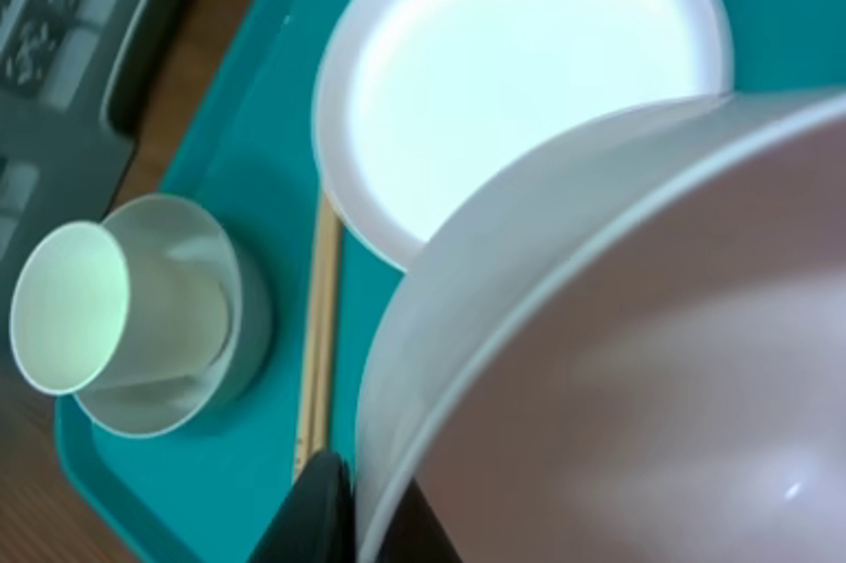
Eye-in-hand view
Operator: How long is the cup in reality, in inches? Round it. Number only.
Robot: 4
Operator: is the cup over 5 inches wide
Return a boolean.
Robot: false
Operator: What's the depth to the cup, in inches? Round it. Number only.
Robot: 12
